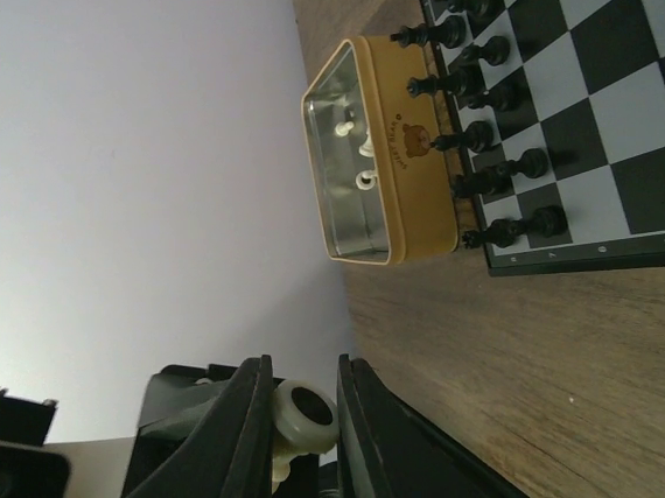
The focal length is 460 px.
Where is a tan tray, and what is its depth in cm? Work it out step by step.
Position in the image: (399, 221)
Endpoints: (352, 37), (397, 263)
Apparent size = √((397 − 352)² + (263 − 37)²) = 230 px
Actual size ≈ 17.4 cm
Distance from the camera = focal length × actual size ÷ apparent size = 460 × 17.4 ÷ 230 = 34.8 cm
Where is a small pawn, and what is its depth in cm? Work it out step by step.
Position in the image: (495, 51)
Endpoints: (463, 51), (509, 51)
Apparent size = 509 − 463 = 46 px
Actual size ≈ 2.4 cm
Distance from the camera = focal length × actual size ÷ apparent size = 460 × 2.4 ÷ 46 = 24.0 cm
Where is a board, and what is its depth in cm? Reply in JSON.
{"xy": [583, 15], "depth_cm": 19.6}
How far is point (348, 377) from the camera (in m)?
0.080
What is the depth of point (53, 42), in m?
0.668
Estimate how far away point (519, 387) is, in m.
0.310
